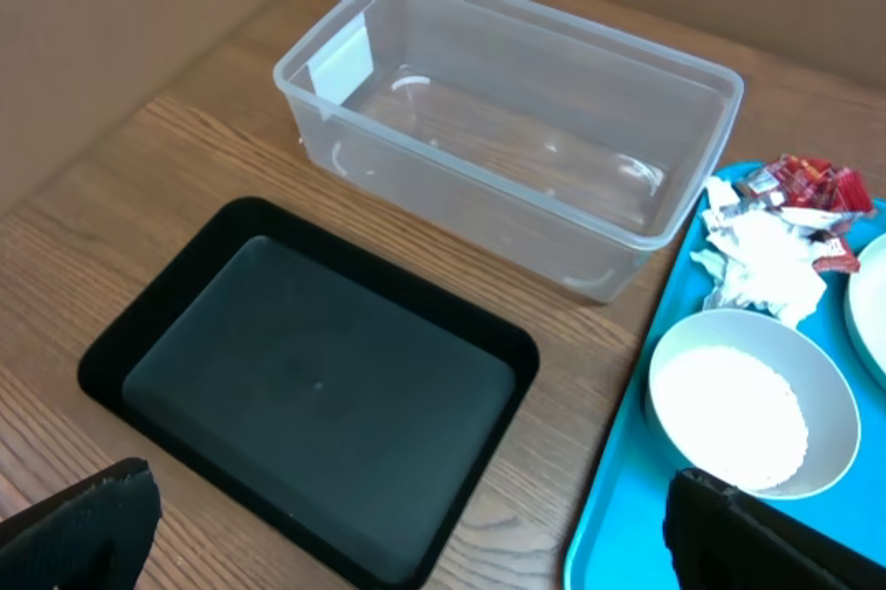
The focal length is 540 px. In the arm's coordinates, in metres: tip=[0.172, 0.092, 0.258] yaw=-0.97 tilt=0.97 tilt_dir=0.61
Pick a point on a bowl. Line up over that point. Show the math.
Bowl: at (747, 331)
Where the gripper would land: (415, 569)
Offset right in the image ≈ 0.223 m
Offset up in the image ≈ 0.143 m
Image right, in the arm's axes = (cos(yaw), sin(yaw)) = (cos(-0.97), sin(-0.97)) = (0.565, -0.825)
Image up, in the arm's axes = (-sin(yaw), cos(yaw)) = (0.825, 0.565)
Move = offset right · image right + offset up · image up = 0.223 · (0.565, -0.825) + 0.143 · (0.825, 0.565) = (0.244, -0.103) m
Target = tip + move = (0.172, 0.092) + (0.244, -0.103) = (0.416, -0.011) m
Distance to move = √(0.244² + (-0.103)²) = 0.265 m
Lined up already (within 0.02 m)? 0.265 ≥ 0.02, so no
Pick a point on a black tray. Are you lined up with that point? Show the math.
Black tray: at (306, 371)
Where the gripper would land: (415, 569)
Offset right in the image ≈ -0.080 m
Offset up in the image ≈ 0.130 m
Image right, in the arm's axes = (cos(yaw), sin(yaw)) = (cos(-0.97), sin(-0.97)) = (0.565, -0.825)
Image up, in the arm's axes = (-sin(yaw), cos(yaw)) = (0.825, 0.565)
Move = offset right · image right + offset up · image up = -0.080 · (0.565, -0.825) + 0.130 · (0.825, 0.565) = (0.062, 0.139) m
Target = tip + move = (0.172, 0.092) + (0.062, 0.139) = (0.234, 0.231) m
Distance to move = √(0.062² + 0.139²) = 0.152 m
Lined up (within 0.02 m)? 0.152 ≥ 0.02, so no
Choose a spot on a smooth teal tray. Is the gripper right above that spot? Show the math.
Smooth teal tray: at (876, 513)
Where the gripper would land: (415, 569)
Offset right in the image ≈ 0.288 m
Offset up in the image ≈ 0.033 m
Image right, in the arm's axes = (cos(yaw), sin(yaw)) = (cos(-0.97), sin(-0.97)) = (0.565, -0.825)
Image up, in the arm's axes = (-sin(yaw), cos(yaw)) = (0.825, 0.565)
Move = offset right · image right + offset up · image up = 0.288 · (0.565, -0.825) + 0.033 · (0.825, 0.565) = (0.190, -0.219) m
Target = tip + move = (0.172, 0.092) + (0.190, -0.219) = (0.362, -0.127) m
Distance to move = √(0.190² + (-0.219)²) = 0.290 m
Lined up (within 0.02 m)? 0.290 ≥ 0.02, so no
